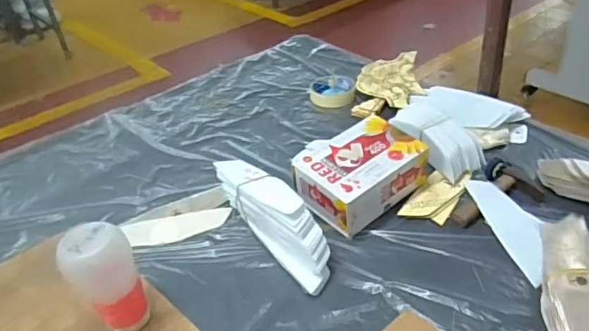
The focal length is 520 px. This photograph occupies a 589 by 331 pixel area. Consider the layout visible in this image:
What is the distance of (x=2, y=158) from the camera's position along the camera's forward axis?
2.953 feet

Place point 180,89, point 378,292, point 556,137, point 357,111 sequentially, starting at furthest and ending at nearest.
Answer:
point 180,89
point 357,111
point 556,137
point 378,292

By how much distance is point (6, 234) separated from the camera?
2.456ft

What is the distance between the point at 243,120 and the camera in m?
0.94

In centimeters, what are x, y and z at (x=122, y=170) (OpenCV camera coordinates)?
(-26.6, 0.9, 83.8)

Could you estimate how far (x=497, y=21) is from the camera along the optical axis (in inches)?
31.71

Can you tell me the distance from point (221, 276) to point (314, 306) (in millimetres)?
126

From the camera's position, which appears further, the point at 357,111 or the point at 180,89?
the point at 180,89

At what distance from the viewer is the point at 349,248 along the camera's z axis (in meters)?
0.64

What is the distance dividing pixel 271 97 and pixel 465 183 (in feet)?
1.41

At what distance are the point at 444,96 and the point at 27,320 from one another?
0.69 meters

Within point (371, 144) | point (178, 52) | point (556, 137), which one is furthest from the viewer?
point (178, 52)

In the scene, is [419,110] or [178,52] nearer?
[419,110]

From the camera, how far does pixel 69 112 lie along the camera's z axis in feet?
7.88

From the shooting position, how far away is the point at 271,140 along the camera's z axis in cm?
87.3

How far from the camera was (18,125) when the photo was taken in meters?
2.41

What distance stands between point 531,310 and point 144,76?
2395 millimetres

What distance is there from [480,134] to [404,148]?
0.624 feet

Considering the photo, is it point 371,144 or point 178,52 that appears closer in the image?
point 371,144

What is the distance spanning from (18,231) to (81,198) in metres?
0.09

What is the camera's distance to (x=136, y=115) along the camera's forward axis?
0.96 m

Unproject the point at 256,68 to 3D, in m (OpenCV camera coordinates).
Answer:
(-0.074, -0.197, 1.079)

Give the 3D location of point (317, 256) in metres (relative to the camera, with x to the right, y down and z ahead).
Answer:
(0.027, 0.106, 0.592)
